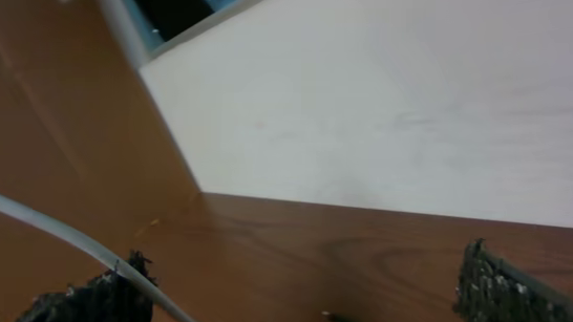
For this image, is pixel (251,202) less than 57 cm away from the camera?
no

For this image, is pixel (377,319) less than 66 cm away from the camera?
yes

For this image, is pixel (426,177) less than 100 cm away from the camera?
yes

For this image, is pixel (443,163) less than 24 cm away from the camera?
no

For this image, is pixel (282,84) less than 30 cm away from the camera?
no

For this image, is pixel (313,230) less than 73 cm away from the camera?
yes

